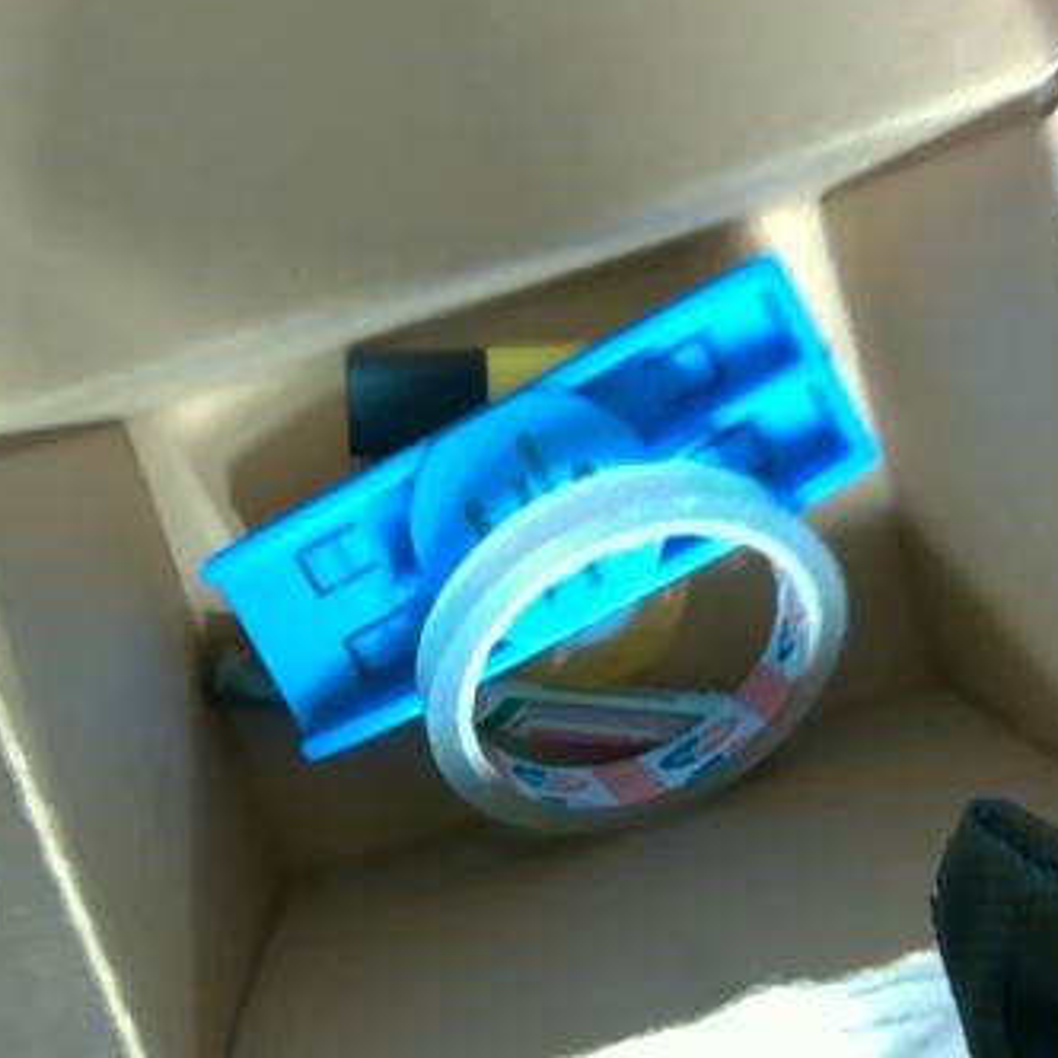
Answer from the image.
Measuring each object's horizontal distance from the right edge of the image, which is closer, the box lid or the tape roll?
The tape roll
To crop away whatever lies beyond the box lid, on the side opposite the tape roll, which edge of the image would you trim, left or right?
Left
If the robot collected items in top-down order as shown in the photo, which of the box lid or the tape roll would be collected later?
The tape roll
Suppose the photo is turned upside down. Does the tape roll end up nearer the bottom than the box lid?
No
